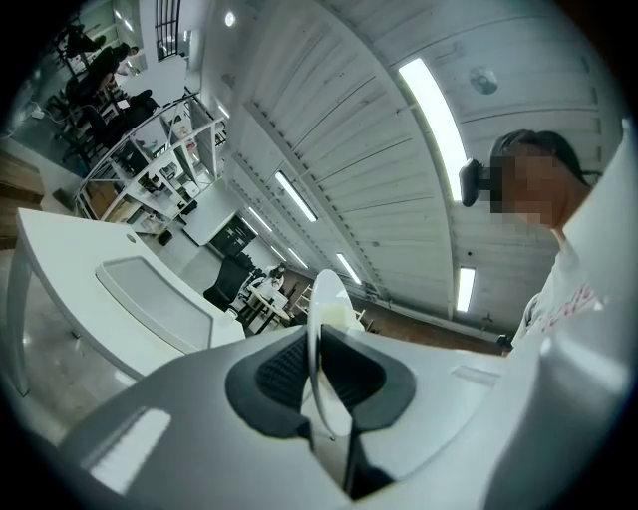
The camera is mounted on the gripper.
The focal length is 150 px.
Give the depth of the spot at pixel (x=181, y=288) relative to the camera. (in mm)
491
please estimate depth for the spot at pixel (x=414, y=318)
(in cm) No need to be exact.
309
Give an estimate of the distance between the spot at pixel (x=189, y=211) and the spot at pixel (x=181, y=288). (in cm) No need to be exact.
511
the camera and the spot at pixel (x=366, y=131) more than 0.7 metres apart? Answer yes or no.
Yes
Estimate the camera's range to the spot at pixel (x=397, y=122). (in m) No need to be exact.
1.05
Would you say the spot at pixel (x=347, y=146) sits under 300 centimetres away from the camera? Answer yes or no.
Yes
